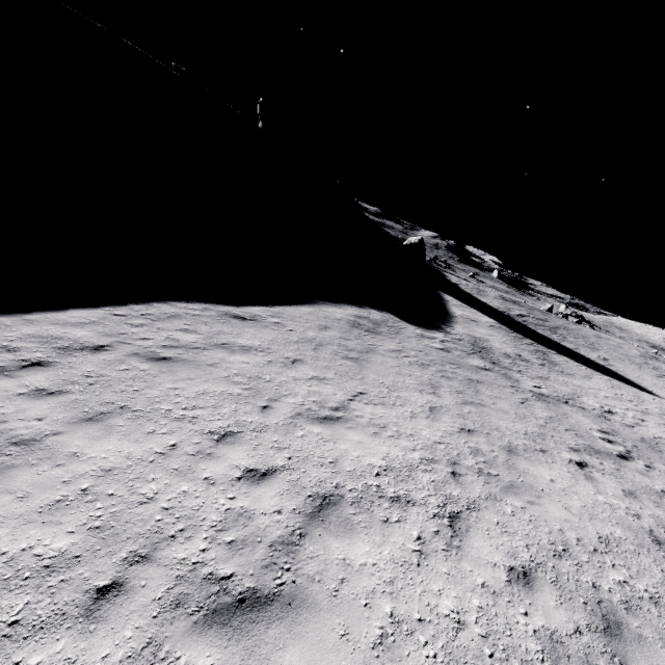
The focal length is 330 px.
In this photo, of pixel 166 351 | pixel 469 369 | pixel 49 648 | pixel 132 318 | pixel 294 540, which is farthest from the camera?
pixel 469 369

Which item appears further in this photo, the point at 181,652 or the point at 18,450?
the point at 18,450

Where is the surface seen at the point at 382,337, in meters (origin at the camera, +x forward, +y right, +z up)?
(15.15, 2.30, -0.21)

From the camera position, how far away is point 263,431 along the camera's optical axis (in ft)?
21.2

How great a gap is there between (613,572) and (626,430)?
11.6 meters

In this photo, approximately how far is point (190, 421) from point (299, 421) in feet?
7.09

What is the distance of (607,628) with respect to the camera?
4.43m

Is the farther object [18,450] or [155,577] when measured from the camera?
[18,450]

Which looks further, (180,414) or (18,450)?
(180,414)

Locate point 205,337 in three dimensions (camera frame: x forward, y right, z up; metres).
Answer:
(9.70, -3.71, -0.14)

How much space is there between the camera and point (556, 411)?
13125mm

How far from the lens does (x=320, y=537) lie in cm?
459

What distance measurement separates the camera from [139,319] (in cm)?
957

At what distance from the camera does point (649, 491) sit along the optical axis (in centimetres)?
873

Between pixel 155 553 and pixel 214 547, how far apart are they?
2.14 ft

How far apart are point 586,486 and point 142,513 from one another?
935 cm

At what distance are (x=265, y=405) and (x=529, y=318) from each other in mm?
37398

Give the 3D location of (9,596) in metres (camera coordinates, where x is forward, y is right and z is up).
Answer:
(3.15, -3.06, -2.51)

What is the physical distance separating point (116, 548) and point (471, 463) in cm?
654

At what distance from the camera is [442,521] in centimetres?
541

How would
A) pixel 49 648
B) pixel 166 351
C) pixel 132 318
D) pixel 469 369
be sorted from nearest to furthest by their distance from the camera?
pixel 49 648
pixel 166 351
pixel 132 318
pixel 469 369

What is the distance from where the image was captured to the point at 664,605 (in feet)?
16.8

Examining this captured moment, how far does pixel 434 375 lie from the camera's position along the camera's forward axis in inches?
487
